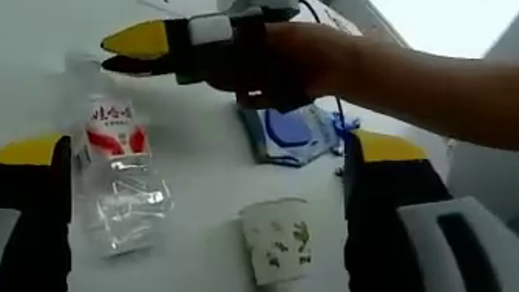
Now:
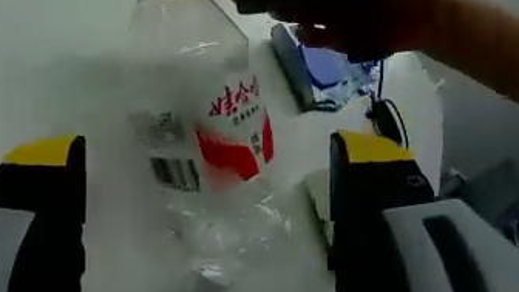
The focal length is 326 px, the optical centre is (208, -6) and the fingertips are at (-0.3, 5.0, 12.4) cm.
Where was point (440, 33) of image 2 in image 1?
[346, 76]
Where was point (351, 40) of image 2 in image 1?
[272, 94]
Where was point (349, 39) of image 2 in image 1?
[270, 93]
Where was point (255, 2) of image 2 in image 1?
[189, 73]
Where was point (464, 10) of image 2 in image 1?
[365, 56]
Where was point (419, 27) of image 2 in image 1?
[324, 74]
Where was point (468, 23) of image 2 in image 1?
[373, 66]
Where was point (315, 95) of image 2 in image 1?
[271, 150]
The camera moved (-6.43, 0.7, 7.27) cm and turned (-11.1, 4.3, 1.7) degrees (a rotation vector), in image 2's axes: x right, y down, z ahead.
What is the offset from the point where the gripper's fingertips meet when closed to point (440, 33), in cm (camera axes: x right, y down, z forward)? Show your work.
Match in image 1: (346, 76)
Lens distortion: too large to triangulate
Depth ≈ 18.9 cm
Right of the camera ≈ 16.7 cm
Down from the camera ≈ 2.8 cm
From the fingertips = (right, down, depth) − fingertips = (16.7, 2.8, 18.9) − (-0.3, 5.0, 12.4) = (17.0, -2.2, 6.5) cm
Is that point where the fingertips would close? no
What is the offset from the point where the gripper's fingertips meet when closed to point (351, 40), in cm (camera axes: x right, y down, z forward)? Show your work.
Match in image 1: (272, 94)
Lens distortion: large, but it mostly cancels out here
Corrected for the turn = (272, 94) rotated by (11.1, -4.3, -1.7) degrees = (247, 26)
Shift in x = 247 − 351 = -104 px
Pixels from centre = 247 − 208 = 39 px
Depth = (focal length × move right − pixels from centre × move ahead) ÷ shift = (326 × (-6.43) − 39 × 7.27) ÷ (-104) = (-2096.18 − 283.53) ÷ (-104) = -2379.71 ÷ (-104) = 22.9 cm
Right of the camera ≈ 10.9 cm
Down from the camera ≈ 3.5 cm
From the fingertips = (right, down, depth) − fingertips = (10.9, 3.5, 22.9) − (-0.3, 5.0, 12.4) = (11.2, -1.5, 10.5) cm
Is that point where the fingertips would close? no
